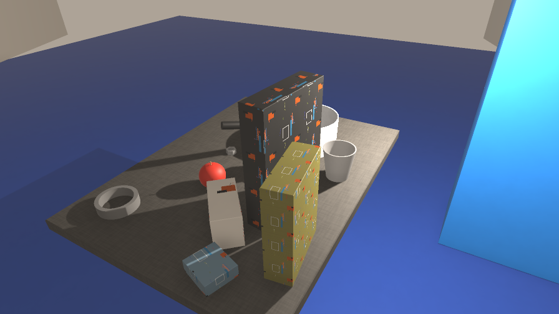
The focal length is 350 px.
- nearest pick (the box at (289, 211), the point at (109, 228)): The box at (289, 211)
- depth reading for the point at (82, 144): 97 inches
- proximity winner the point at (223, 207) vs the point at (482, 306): The point at (223, 207)
